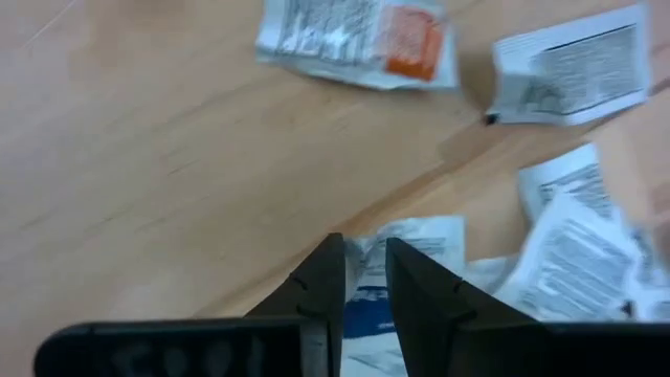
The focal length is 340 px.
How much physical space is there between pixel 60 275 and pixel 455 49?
150 mm

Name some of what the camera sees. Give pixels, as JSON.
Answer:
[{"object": "sachet", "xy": [420, 243]}]

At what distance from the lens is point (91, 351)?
0.118ft

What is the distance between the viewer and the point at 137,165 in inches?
4.20

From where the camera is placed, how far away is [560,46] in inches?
4.21

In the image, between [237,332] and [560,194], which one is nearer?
[237,332]

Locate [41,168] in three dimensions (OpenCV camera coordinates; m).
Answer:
(-0.092, -0.007, 0.104)

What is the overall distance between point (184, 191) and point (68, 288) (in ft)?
0.173

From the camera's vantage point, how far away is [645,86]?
11.8 centimetres

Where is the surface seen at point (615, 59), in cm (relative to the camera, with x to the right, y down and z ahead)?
(9.3, -4.5, 11.3)

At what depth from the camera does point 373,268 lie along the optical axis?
118 millimetres

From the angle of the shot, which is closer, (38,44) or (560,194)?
(38,44)

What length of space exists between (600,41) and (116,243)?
0.173 meters

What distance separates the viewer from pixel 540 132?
0.118 m

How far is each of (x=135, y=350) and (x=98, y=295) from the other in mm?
101

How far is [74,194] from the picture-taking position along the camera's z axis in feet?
0.349

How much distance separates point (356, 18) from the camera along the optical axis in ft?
0.332
